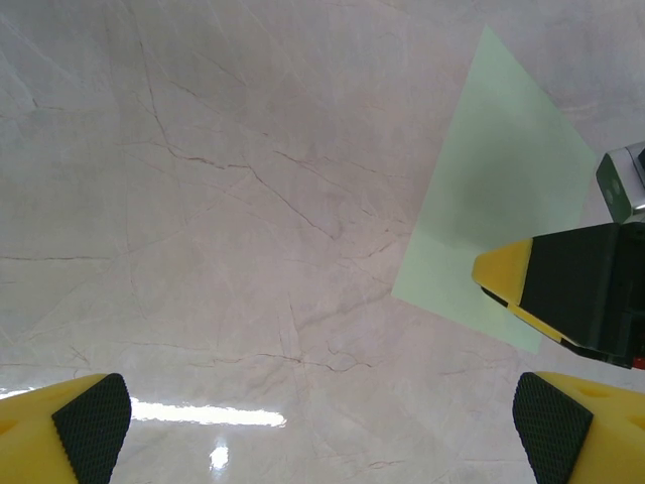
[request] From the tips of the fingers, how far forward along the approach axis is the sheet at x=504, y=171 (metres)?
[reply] Approximately 0.213 m
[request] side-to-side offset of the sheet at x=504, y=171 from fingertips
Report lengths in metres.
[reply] 0.137 m to the right
